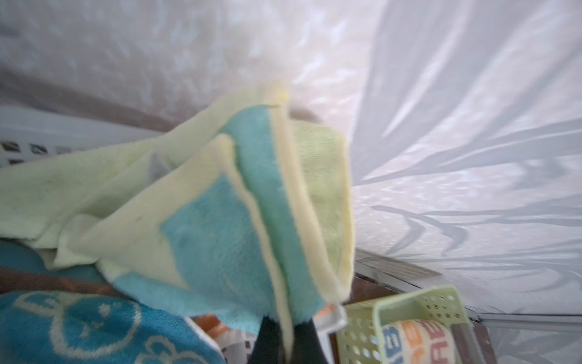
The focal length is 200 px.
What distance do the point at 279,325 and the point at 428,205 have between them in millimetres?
250

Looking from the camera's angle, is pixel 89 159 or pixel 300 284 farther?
pixel 89 159

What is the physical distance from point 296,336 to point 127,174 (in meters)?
0.137

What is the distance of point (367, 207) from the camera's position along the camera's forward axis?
0.880ft

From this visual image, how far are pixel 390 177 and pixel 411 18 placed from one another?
0.139 metres

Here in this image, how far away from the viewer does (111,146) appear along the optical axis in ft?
0.444

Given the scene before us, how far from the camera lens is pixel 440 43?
0.382 feet

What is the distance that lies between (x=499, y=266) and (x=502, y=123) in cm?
36.4

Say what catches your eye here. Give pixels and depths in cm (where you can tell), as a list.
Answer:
- blue towel (78, 321): 12.0 cm
- yellow towel (221, 220)

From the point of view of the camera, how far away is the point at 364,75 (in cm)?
13.6

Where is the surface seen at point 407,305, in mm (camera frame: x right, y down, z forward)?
(241, 238, 417)

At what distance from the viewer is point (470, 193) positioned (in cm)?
22.1

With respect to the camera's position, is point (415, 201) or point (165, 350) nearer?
point (165, 350)

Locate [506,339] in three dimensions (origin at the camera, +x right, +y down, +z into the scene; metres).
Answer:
(0.655, 0.447, 0.615)

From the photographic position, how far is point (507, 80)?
128mm

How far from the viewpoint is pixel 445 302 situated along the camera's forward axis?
1.348ft

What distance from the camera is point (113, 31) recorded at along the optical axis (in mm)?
132
